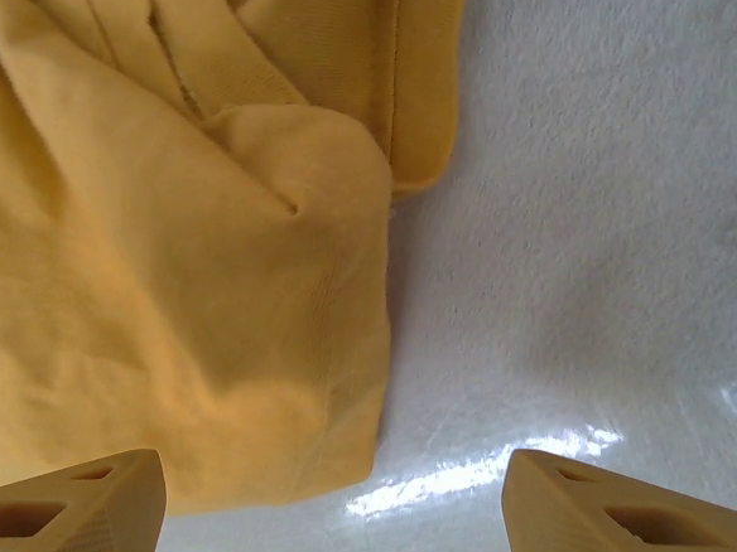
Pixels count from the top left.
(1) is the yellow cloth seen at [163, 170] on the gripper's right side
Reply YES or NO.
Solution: NO
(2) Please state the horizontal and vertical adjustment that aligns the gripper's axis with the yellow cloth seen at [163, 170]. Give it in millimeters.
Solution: It's 34 mm left and 50 mm up in the gripper's frame.
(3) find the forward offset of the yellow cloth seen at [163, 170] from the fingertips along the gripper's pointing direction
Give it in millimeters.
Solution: Something like 30 mm.
